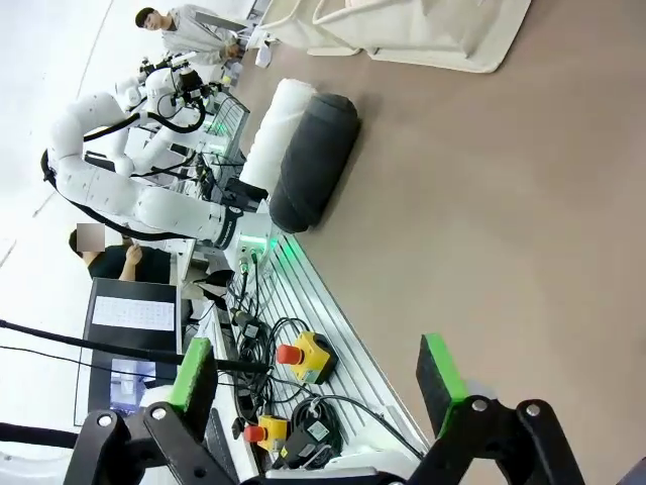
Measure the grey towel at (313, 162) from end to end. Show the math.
Actual size ≈ 21.0 cm
Edges: (282, 230), (344, 97)
Apparent size = sqrt((344 - 282)^2 + (230 - 97)^2) = 147 px
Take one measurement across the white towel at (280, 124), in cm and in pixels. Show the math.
Actual size ≈ 21.3 cm
Edges: (253, 185), (301, 80)
Apparent size = sqrt((301 - 253)^2 + (185 - 80)^2) = 115 px
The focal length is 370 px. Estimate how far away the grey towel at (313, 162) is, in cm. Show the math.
Depth = focal length * actual size / apparent size = 370 * 21.0 / 147 = 52.9 cm
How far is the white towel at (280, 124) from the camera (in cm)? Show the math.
Depth = focal length * actual size / apparent size = 370 * 21.3 / 115 = 68.5 cm
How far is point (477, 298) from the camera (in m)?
0.293
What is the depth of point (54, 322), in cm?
278.7
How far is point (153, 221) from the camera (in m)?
0.880
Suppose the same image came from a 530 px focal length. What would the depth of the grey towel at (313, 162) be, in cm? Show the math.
Depth = focal length * actual size / apparent size = 530 * 21.0 / 147 = 75.7 cm
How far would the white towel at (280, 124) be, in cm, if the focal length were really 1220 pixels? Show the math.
Depth = focal length * actual size / apparent size = 1220 * 21.3 / 115 = 226.0 cm
